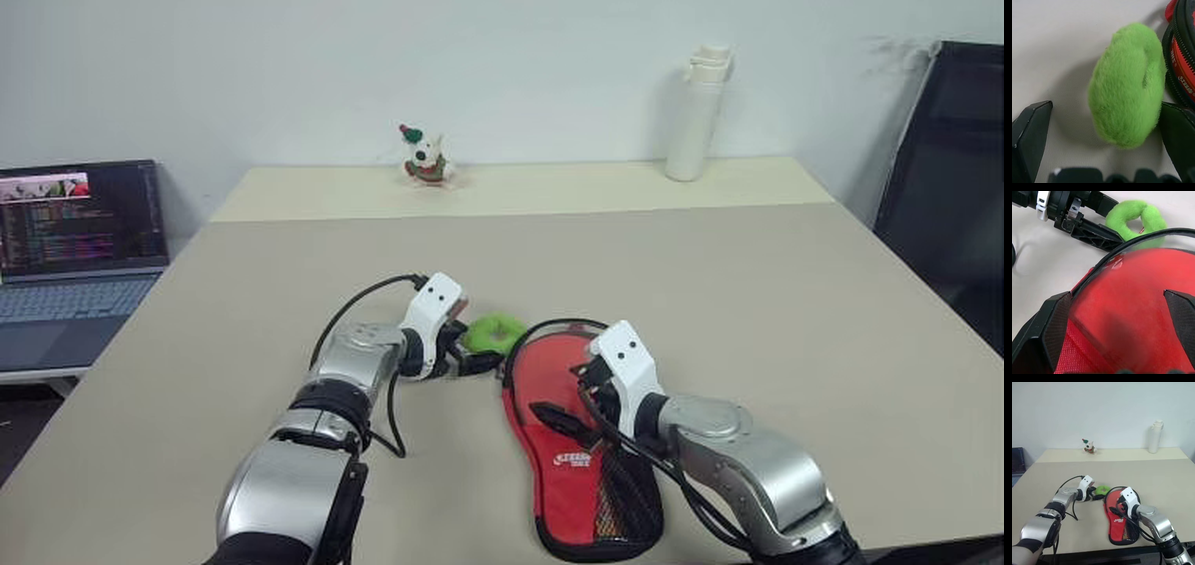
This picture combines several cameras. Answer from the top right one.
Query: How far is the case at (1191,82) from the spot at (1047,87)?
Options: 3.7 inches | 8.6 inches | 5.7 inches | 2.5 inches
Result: 3.7 inches
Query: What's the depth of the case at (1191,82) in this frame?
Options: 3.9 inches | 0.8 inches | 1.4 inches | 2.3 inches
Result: 3.9 inches
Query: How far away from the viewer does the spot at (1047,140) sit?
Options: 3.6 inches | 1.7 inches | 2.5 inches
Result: 3.6 inches
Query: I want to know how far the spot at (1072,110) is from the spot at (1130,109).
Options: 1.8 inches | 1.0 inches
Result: 1.8 inches
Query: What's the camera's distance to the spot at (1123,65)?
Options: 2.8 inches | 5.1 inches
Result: 2.8 inches
